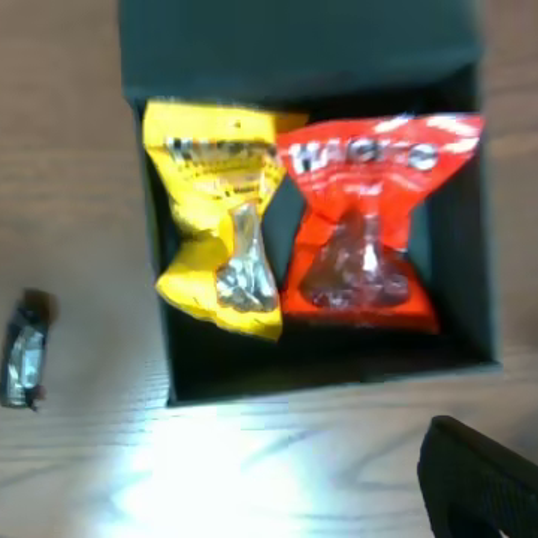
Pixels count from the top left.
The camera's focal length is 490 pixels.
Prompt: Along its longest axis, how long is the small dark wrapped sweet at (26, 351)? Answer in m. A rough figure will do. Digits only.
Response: 0.09

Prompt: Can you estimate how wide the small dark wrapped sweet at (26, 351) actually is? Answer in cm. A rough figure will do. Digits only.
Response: 3

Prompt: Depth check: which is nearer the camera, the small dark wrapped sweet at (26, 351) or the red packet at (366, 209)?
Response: red packet

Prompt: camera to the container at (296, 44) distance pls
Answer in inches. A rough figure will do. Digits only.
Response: 11

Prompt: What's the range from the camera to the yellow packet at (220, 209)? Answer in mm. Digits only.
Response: 289

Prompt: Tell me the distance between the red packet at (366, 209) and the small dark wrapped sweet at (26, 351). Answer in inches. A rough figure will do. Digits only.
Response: 10

